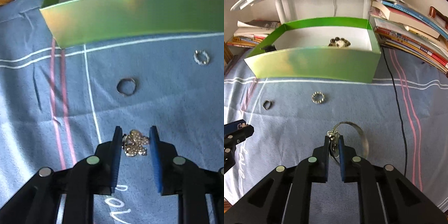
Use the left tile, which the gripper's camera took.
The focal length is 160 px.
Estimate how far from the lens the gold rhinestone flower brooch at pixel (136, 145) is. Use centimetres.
I'd say 12.3 centimetres.
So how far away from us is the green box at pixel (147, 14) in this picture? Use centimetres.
About 15.0 centimetres.
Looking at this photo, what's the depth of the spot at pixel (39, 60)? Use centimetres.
Looks like 19.2 centimetres.
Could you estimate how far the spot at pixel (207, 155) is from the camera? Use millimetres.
Estimated at 139 millimetres.
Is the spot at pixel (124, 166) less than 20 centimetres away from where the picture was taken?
yes
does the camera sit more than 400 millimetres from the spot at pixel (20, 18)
no
